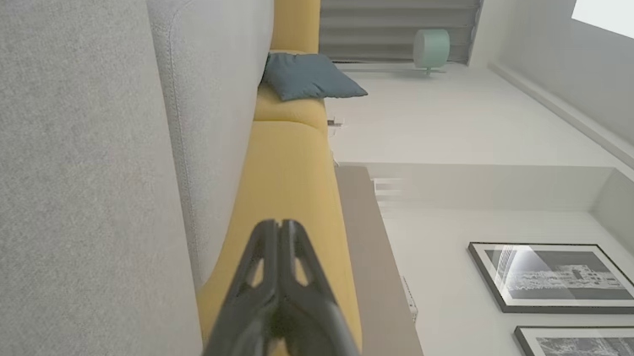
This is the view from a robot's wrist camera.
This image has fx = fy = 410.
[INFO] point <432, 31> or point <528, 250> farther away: Point <432, 31>
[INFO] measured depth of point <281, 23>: 2.69 m
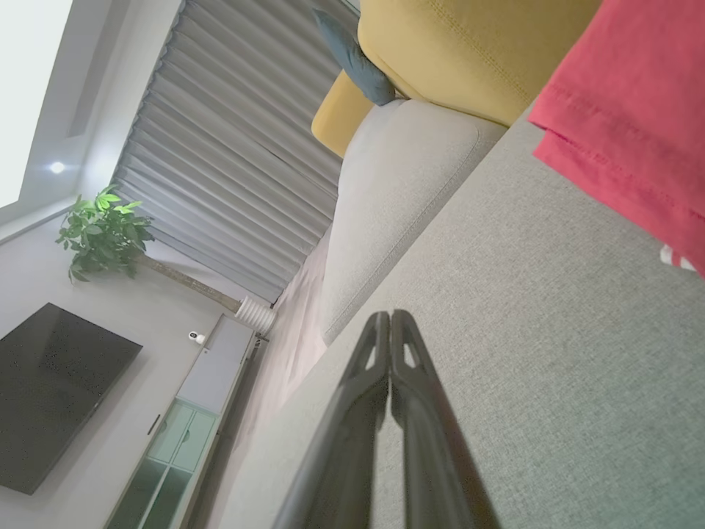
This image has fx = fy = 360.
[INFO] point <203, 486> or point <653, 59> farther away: Point <203, 486>
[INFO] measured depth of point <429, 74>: 0.81 m
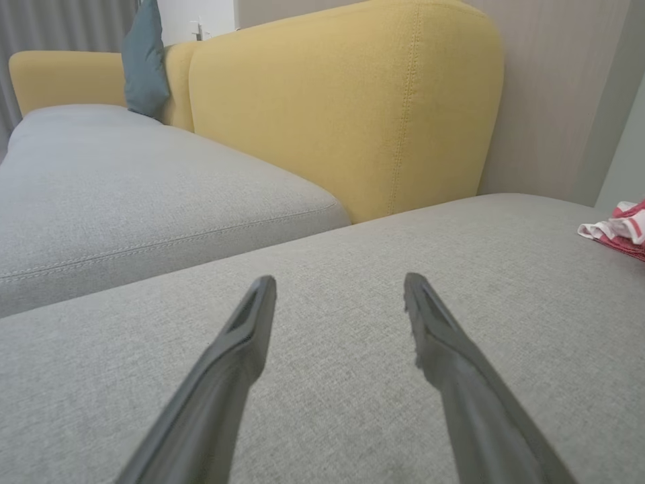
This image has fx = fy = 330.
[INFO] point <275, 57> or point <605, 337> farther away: Point <275, 57>
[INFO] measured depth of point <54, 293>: 0.36 m
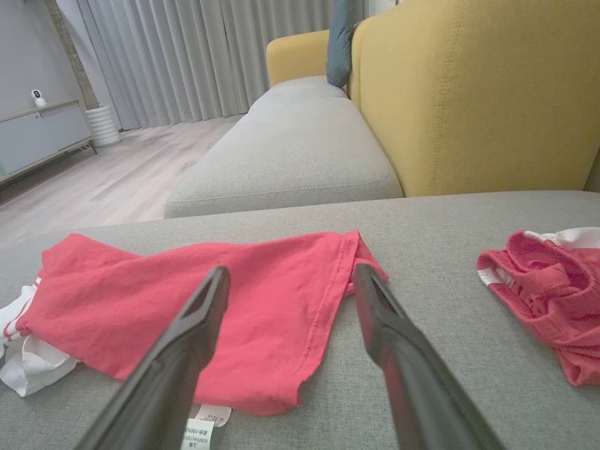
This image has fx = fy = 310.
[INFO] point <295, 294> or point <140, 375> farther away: Point <295, 294>
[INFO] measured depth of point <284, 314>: 0.26 m
